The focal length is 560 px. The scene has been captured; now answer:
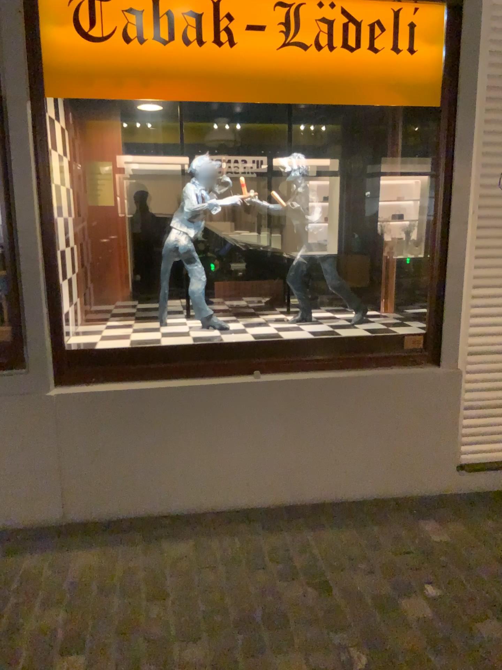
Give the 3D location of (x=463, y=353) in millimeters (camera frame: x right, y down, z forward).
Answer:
(1063, 128, 2783)

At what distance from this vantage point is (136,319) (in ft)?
10.00

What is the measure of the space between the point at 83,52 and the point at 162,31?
0.34 metres

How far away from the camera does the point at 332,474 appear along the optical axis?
2.77 m

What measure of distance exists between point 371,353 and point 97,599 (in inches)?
65.3

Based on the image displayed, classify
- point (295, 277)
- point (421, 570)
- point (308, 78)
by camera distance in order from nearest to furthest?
point (421, 570) < point (308, 78) < point (295, 277)

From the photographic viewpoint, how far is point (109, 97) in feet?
7.73

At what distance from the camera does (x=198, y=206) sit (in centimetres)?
259

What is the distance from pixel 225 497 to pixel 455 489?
1.20m

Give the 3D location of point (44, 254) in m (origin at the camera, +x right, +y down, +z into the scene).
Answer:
(-0.86, -0.31, 2.32)

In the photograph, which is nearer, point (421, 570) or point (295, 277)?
point (421, 570)

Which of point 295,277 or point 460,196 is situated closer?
point 460,196

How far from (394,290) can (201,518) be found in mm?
2913

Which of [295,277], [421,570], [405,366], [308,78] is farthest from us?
[295,277]

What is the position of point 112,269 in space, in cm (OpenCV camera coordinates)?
(-62, -26, 252)

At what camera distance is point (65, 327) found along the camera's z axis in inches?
102

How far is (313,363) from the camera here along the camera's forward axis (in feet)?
9.01

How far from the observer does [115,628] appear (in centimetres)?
194

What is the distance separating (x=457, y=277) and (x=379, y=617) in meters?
1.56

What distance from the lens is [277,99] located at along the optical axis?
2486 millimetres

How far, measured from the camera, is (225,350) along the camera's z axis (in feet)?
8.86

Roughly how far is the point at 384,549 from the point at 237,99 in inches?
81.2

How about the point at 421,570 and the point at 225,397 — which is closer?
the point at 421,570
